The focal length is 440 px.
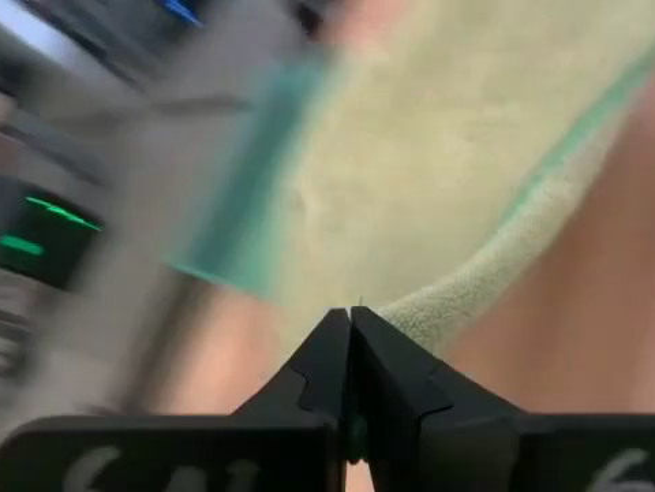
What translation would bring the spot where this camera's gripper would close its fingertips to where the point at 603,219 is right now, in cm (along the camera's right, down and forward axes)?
(17.8, -3.8, 19.1)

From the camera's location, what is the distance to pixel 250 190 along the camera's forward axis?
510 mm

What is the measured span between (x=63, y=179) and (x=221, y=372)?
9.306 ft

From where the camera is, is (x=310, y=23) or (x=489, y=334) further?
(x=310, y=23)

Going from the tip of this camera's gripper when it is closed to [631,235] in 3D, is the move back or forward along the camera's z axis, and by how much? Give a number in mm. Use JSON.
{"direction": "forward", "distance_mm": 178}

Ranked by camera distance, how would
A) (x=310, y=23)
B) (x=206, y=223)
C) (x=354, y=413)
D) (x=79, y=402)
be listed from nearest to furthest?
(x=354, y=413) < (x=206, y=223) < (x=310, y=23) < (x=79, y=402)

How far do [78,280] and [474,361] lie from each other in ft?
8.828

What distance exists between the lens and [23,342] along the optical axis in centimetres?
253.7

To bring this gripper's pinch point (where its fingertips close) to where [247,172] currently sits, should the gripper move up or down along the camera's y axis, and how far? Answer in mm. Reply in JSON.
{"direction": "up", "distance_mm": 107}

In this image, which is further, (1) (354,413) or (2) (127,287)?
(2) (127,287)

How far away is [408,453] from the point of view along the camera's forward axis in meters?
0.063

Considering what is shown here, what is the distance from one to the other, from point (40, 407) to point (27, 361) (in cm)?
39.6

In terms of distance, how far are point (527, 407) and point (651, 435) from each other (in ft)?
0.895

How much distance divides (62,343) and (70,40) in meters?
2.296

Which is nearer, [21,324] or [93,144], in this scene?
[21,324]

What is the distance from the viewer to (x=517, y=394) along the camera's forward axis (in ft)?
0.926

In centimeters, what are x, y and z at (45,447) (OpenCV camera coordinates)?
(-2.3, 1.6, 3.4)

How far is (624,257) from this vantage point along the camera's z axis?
0.932 ft

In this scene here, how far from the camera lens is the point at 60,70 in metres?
3.346

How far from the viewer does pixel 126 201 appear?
2.598 meters

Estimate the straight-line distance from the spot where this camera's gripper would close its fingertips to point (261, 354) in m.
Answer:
0.316

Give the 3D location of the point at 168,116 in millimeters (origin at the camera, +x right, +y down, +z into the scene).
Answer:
(-1016, -821, 2769)

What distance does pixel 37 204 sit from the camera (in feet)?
7.552

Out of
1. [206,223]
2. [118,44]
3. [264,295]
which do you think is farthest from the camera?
[118,44]

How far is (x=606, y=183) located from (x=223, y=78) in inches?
102.32

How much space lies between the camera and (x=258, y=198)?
0.501 m

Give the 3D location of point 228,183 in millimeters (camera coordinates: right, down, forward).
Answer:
(-120, -75, 528)
